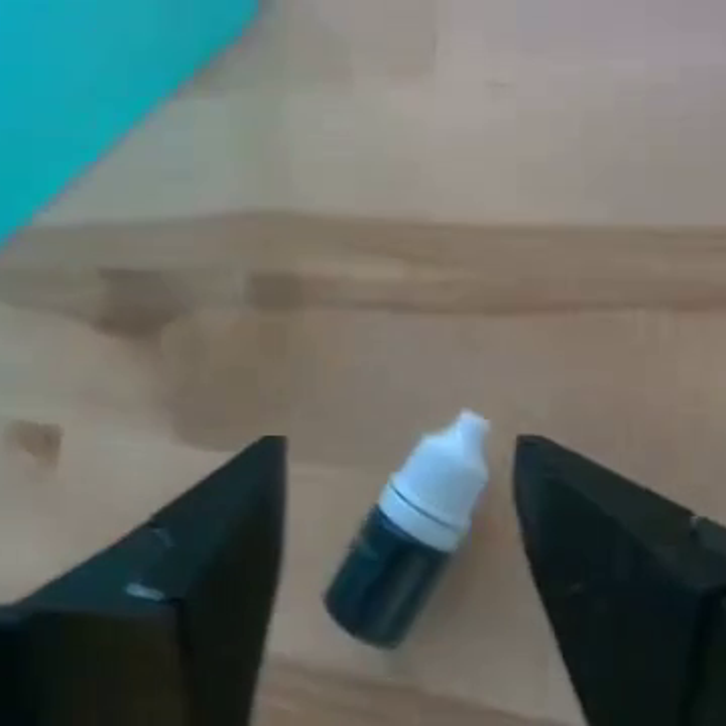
Input: Please estimate the fingertips' distance from the tiny white-capped bottle at (416, 527).
Output: 1.9 centimetres
